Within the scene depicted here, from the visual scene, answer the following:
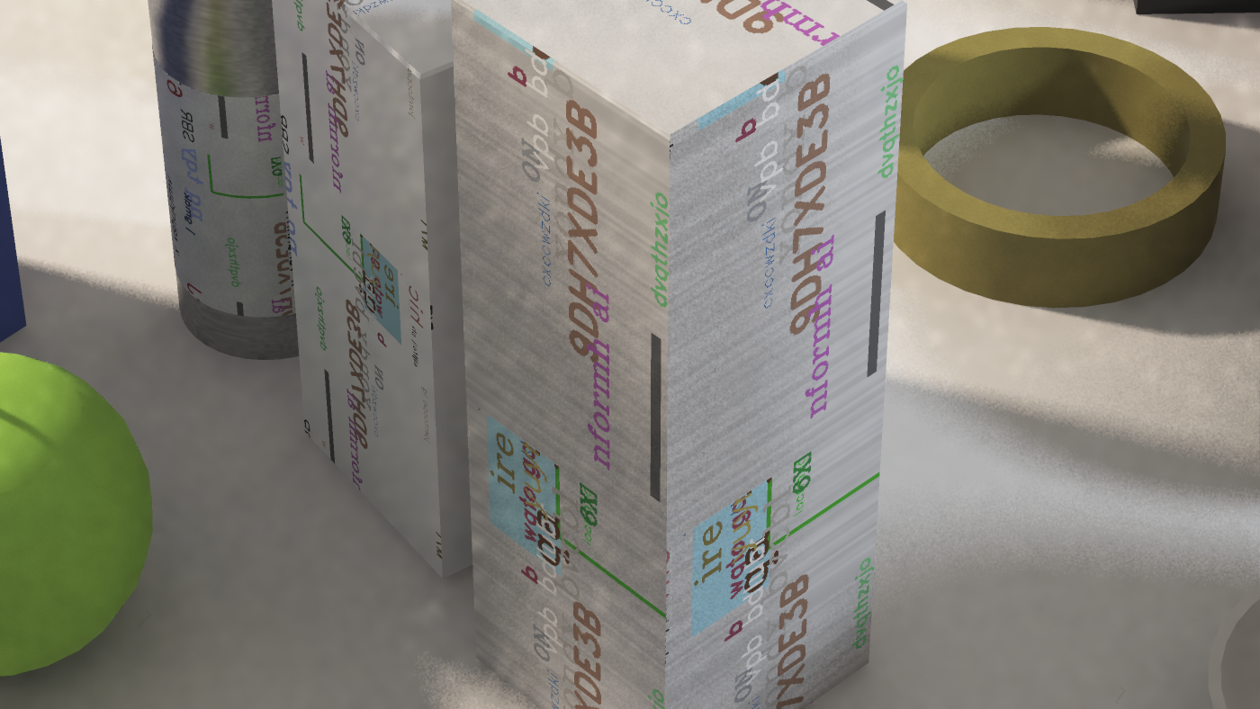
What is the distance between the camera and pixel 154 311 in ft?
3.342

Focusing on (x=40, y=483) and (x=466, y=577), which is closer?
(x=40, y=483)

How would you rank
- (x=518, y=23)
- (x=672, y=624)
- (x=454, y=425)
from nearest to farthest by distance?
(x=518, y=23) < (x=672, y=624) < (x=454, y=425)

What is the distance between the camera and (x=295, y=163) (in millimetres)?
917

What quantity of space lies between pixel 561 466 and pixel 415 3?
11.1cm

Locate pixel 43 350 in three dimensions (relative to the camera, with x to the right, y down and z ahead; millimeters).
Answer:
(-156, -1, 1007)

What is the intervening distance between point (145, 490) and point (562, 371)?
0.422 ft

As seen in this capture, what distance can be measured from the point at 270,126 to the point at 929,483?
191mm

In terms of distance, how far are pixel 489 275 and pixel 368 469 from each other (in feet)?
0.445

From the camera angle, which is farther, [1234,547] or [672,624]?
[1234,547]

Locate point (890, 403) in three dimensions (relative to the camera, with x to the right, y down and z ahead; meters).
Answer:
(0.068, 0.013, 0.991)

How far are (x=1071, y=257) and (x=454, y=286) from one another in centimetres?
20.3

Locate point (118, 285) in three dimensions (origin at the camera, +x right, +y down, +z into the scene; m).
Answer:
(-0.139, -0.019, 1.027)

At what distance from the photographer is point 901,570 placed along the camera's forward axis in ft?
3.095

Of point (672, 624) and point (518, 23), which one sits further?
point (672, 624)

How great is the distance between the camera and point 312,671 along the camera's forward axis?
917 mm

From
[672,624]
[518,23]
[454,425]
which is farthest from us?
[454,425]

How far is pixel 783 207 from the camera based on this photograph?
0.794m

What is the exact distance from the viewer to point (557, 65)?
772 millimetres

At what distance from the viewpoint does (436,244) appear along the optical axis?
871mm

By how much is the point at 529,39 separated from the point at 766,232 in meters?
0.065

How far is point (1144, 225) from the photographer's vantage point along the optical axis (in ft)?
3.308

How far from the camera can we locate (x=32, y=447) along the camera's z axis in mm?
876
